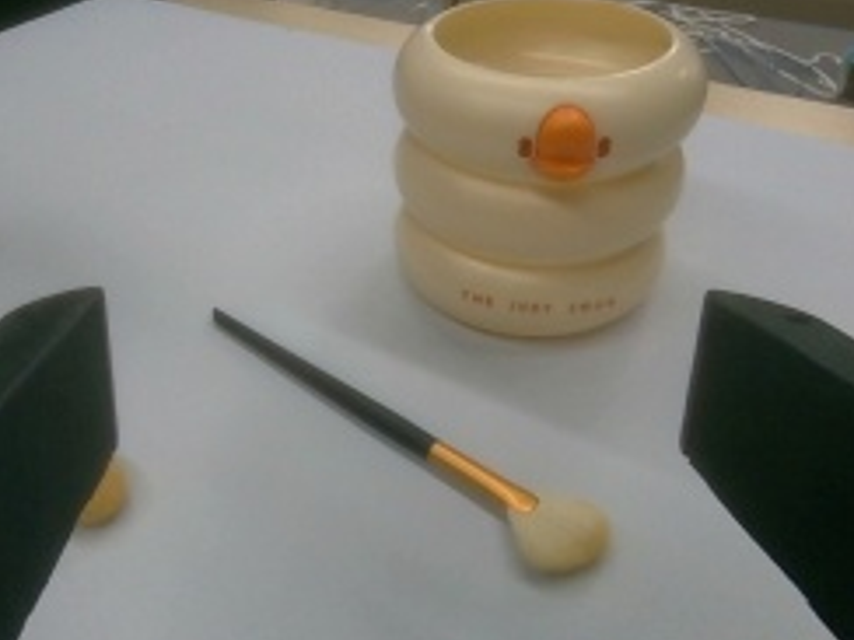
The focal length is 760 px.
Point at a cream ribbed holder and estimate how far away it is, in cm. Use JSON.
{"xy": [547, 82], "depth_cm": 22.2}
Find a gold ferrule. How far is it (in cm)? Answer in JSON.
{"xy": [516, 498], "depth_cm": 21.6}
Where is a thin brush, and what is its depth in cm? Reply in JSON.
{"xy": [558, 526], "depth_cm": 20.6}
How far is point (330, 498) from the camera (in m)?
0.230
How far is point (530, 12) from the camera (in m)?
0.288
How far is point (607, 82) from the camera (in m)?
0.221
